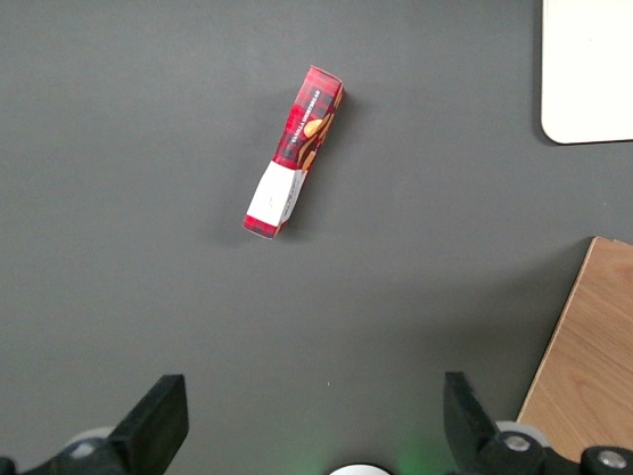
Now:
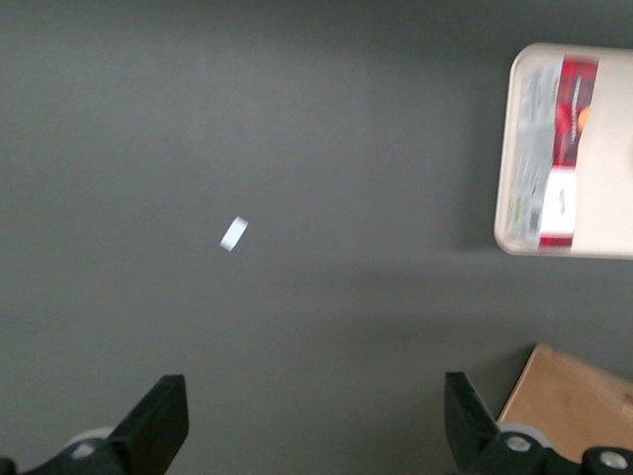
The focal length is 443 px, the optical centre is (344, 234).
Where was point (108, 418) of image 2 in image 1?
[202, 336]
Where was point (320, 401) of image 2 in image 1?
[390, 306]
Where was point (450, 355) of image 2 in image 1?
[510, 252]
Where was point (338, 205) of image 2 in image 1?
[389, 116]
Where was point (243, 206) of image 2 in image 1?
hidden
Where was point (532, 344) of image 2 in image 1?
[589, 238]
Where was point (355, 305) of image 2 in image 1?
[414, 211]
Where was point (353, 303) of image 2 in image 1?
[412, 209]
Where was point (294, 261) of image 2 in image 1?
[353, 174]
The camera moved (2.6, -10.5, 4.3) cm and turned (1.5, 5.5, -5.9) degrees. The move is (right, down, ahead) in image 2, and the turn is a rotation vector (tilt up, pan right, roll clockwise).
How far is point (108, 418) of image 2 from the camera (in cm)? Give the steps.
In image 1: (202, 336)
Lens distortion: small
With the camera's turn undone = (202, 336) rotated by (-1.5, -5.5, 5.9) degrees = (142, 334)
Parallax in y = 334 - 418 = -84 px
Pixels from centre = 334 - 234 = 100 px
Depth = (focal length × move down - pixels from centre × move ahead) / parallax = (443 × (-10.5) - 100 × 4.3) / (-84) = (-4651.5 - 430) / (-84) = -5081.5 / (-84) = 60.5 cm
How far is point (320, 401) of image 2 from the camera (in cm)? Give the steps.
In image 1: (390, 306)
Lens distortion: small
With the camera's turn undone = (390, 306) rotated by (-1.5, -5.5, 5.9) degrees = (339, 320)
Parallax in y = 320 - 401 = -81 px
Pixels from centre = 320 - 234 = 86 px
Depth = (focal length × move down - pixels from centre × move ahead) / parallax = (443 × (-10.5) - 86 × 4.3) / (-81) = (-4651.5 - 369.8) / (-81) = -5021.3 / (-81) = 62.0 cm
